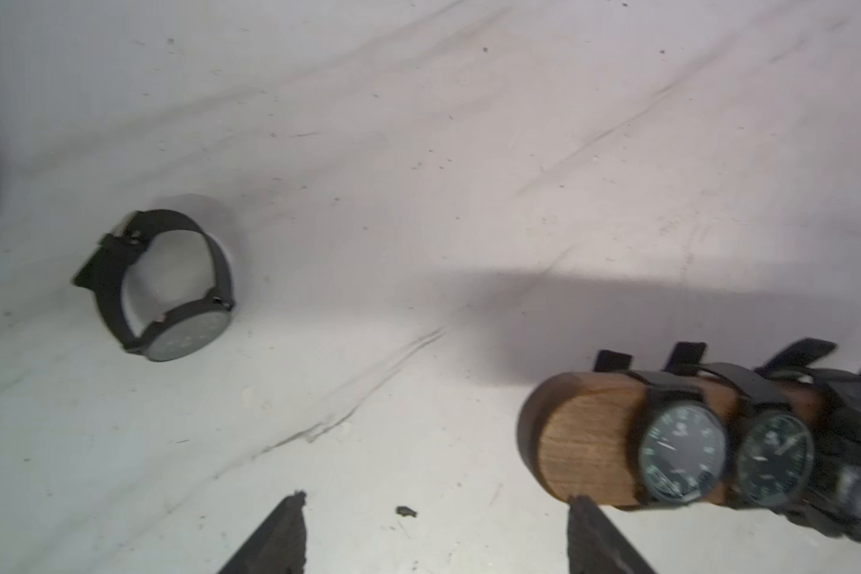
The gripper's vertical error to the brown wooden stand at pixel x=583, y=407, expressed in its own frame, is 0.9 in down.
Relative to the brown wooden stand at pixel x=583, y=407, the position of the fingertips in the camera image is lower.
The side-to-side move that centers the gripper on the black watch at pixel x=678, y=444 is 3.7 in right.
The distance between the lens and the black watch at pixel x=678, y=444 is 6.3 in.
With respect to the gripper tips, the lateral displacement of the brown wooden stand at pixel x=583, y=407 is 2.2 in right.
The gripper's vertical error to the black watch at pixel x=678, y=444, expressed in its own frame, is 1.4 in down.
